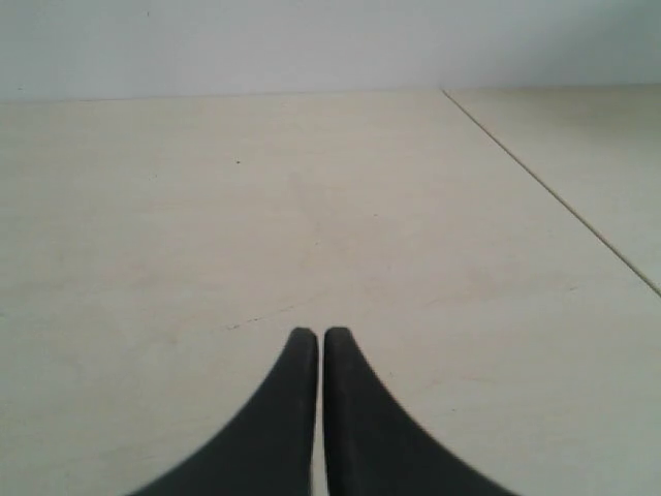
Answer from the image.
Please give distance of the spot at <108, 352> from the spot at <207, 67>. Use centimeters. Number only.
40.1
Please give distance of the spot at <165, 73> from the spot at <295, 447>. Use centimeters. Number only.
59.8
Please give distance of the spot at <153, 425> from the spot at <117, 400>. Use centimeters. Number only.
2.7
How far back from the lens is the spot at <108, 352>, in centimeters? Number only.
30.2
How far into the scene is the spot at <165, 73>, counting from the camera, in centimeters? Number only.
59.9
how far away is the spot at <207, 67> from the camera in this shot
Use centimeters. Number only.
60.5
